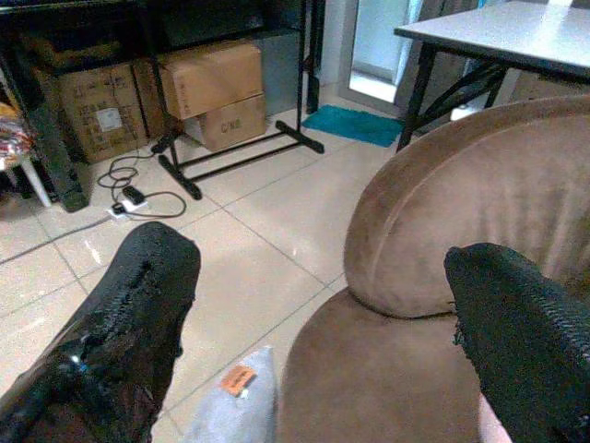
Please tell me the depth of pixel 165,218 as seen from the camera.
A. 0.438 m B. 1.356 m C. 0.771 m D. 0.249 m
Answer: B.
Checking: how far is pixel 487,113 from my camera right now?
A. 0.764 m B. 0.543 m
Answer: B.
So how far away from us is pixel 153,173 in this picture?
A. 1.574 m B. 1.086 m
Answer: A.
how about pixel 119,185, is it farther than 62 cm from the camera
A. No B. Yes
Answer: B.
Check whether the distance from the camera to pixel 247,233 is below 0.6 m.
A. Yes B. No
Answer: B.
